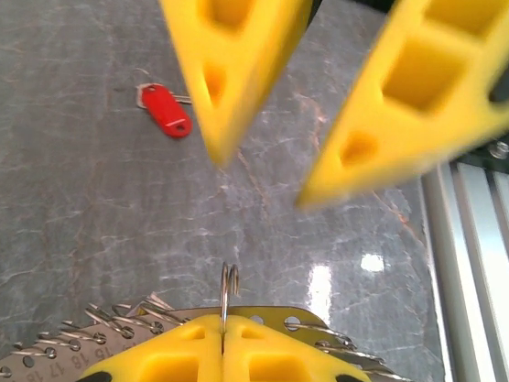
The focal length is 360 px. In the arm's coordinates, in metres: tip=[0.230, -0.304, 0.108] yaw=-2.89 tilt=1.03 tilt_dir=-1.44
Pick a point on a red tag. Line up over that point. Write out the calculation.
Red tag: pixel (164, 108)
Where the gripper would land: (188, 377)
Error right in the picture ≈ -0.025 m
Error up in the picture ≈ 0.169 m
Picture right, in the arm's axes = (cos(yaw), sin(yaw)) = (cos(-2.89), sin(-2.89)) = (-0.969, -0.249)
Picture up, in the arm's axes = (-sin(yaw), cos(yaw)) = (0.249, -0.969)
Move = error right × picture right + error up × picture up = -0.025 × (-0.969, -0.249) + 0.169 × (0.249, -0.969) = (0.066, -0.158) m
Goal = tip + move = (0.230, -0.304) + (0.066, -0.158) = (0.296, -0.462) m
Length of the move = √(0.066² + (-0.158)²) = 0.171 m
Already lined up (within 0.02 m)? 0.171 ≥ 0.02, so no
